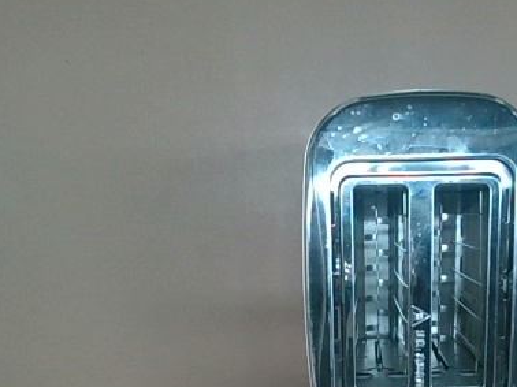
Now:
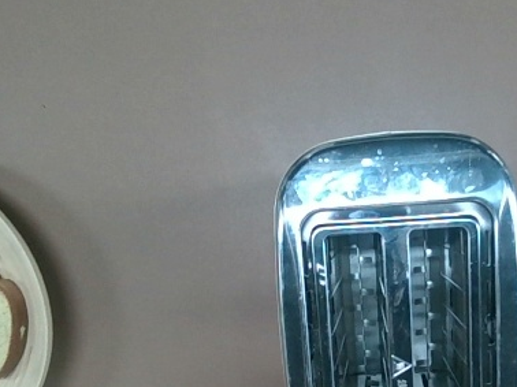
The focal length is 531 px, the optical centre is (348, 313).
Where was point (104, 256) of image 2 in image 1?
[121, 214]
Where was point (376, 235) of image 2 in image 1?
[401, 191]
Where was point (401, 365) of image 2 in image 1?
[420, 315]
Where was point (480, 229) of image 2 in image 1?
[502, 186]
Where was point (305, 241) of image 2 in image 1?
[333, 191]
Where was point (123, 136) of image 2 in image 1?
[146, 95]
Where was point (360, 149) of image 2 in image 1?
[391, 104]
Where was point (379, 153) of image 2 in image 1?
[409, 108]
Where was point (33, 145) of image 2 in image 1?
[55, 101]
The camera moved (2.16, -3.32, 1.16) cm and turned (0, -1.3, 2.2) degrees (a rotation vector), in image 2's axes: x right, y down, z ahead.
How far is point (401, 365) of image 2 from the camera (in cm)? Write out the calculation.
Match in image 1: (420, 315)
Lens distortion: small
Without the rotation = (420, 315) rotated by (0, 1.3, -2.2) degrees = (432, 312)
Disparity in y = 312 - 365 = -53 px
Pixels from centre = 312 - 313 = -1 px
Depth = (focal length * move down - pixels from centre * move ahead) / disparity = (531 * (-3.32) - (-1) * 1.16) / (-53) = (-1762.92 - (-1.16)) / (-53) = -1761.76 / (-53) = 33.2 cm
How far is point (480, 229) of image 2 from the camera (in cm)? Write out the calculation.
Match in image 1: (502, 186)
Lens distortion: small
Without the rotation = (502, 186) rotated by (0, 1.3, -2.2) degrees = (510, 179)
Disparity in y = 179 - 229 = -50 px
Pixels from centre = 179 - 313 = -134 px
Depth = (focal length * move down - pixels from centre * move ahead) / disparity = (531 * (-3.32) - (-134) * 1.16) / (-50) = (-1762.92 - (-155.44)) / (-50) = -1607.48 / (-50) = 32.1 cm
